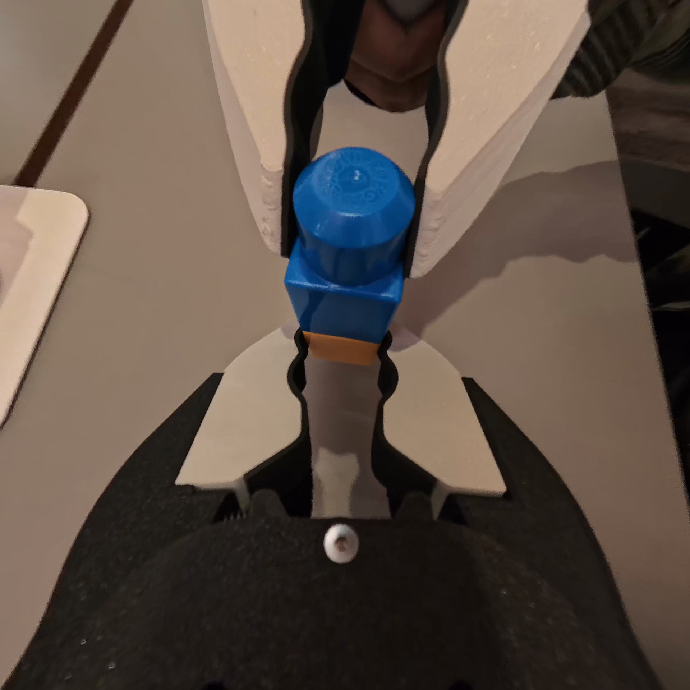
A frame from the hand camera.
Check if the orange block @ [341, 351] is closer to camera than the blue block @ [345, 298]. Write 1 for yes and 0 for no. 0
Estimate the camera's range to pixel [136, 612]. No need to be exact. 4 cm, roughly.
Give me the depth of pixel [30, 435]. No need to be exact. Looks like 21 cm.
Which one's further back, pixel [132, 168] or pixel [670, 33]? Pixel [132, 168], by depth.
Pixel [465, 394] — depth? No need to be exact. It's about 9 cm away.
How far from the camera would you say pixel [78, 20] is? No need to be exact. That's 34 cm.
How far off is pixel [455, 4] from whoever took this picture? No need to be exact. About 6 cm from the camera.
